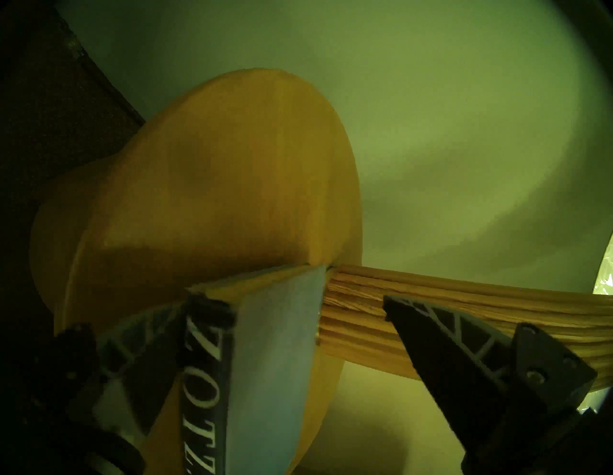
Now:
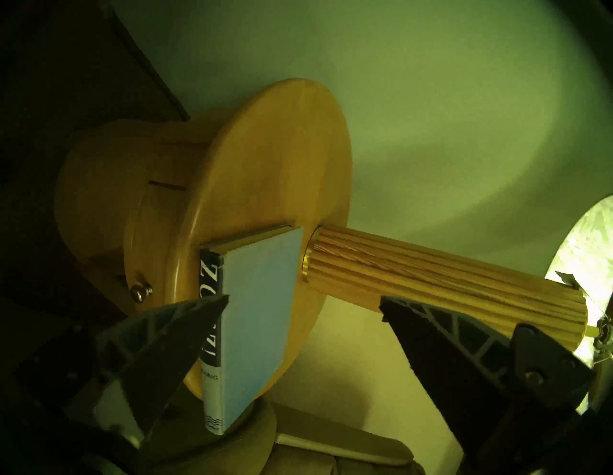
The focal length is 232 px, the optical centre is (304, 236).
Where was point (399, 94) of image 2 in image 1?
[405, 96]
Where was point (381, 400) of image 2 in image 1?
[421, 445]
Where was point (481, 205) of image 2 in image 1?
[512, 214]
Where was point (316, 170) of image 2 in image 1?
[315, 196]
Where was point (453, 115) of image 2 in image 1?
[471, 112]
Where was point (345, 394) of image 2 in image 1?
[380, 444]
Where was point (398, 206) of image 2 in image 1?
[416, 227]
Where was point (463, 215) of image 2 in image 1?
[492, 227]
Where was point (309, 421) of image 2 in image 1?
out of view
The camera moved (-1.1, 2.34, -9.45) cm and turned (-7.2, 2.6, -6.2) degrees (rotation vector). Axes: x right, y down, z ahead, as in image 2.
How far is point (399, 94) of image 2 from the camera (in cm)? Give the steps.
In image 1: (405, 96)
Lens distortion: too large to triangulate
Depth by eye ≈ 43.3 cm
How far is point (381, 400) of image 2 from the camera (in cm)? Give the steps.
In image 1: (421, 445)
Lens distortion: too large to triangulate
Depth by eye ≈ 92.3 cm
